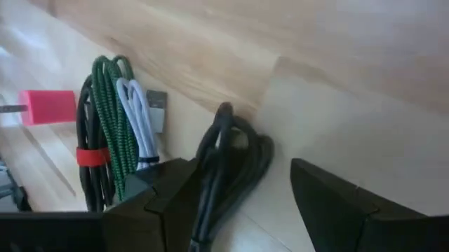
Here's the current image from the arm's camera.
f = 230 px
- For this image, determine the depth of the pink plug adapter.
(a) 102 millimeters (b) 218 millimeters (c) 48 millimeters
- b
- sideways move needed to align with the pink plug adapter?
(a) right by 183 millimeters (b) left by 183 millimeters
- b
